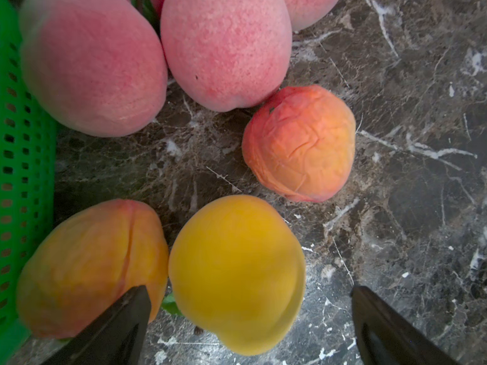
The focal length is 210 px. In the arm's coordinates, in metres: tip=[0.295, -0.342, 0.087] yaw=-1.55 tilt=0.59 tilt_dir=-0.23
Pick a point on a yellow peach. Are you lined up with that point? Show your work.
Yellow peach: at (236, 249)
Where the gripper would land: (247, 292)
Gap right in the picture: about -0.005 m
Gap up in the picture: about 0.018 m
Picture right, in the arm's axes = (cos(yaw), sin(yaw)) = (cos(-1.55), sin(-1.55)) = (0.021, -1.000)
Picture up, in the arm's axes = (-sin(yaw), cos(yaw)) = (1.000, 0.021)
Move = gap right * picture right + gap up * picture up = -0.005 * (0.021, -1.000) + 0.018 * (1.000, 0.021) = (0.018, 0.005) m
Goal = tip + move = (0.295, -0.342) + (0.018, 0.005) = (0.313, -0.337) m
Length of the move = sqrt(0.018^2 + 0.005^2) = 0.019 m
Lined up (within 0.02 m)? 0.019 < 0.02, so yes
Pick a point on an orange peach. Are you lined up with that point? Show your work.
Orange peach: at (90, 265)
Where the gripper would land: (247, 292)
Gap right in the picture: about -0.073 m
Gap up in the picture: about 0.012 m
Picture right, in the arm's axes = (cos(yaw), sin(yaw)) = (cos(-1.55), sin(-1.55)) = (0.021, -1.000)
Picture up, in the arm's axes = (-sin(yaw), cos(yaw)) = (1.000, 0.021)
Move = gap right * picture right + gap up * picture up = -0.073 * (0.021, -1.000) + 0.012 * (1.000, 0.021) = (0.010, 0.073) m
Goal = tip + move = (0.295, -0.342) + (0.010, 0.073) = (0.305, -0.269) m
Length of the move = sqrt(0.010^2 + 0.073^2) = 0.074 m
Lined up (within 0.02 m)? 0.074 >= 0.02, so no
